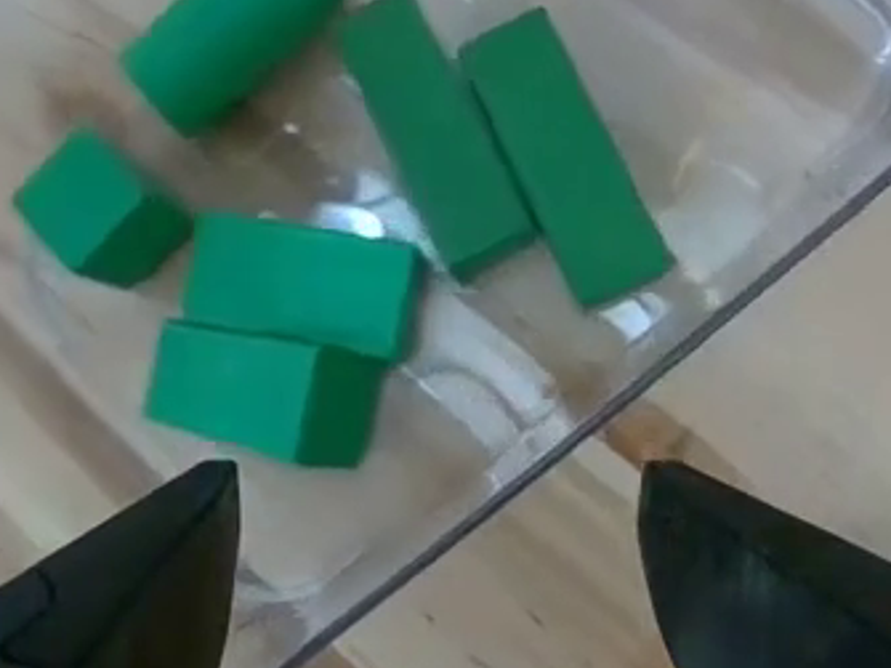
Query: In a vertically flipped version of this photo, is the green round block at (x=254, y=9) on the right or left?
Result: left
Query: Would a leftward sideways sweep of the gripper, in the camera's view, be the direction that could clip the green round block at (x=254, y=9)?
Result: yes
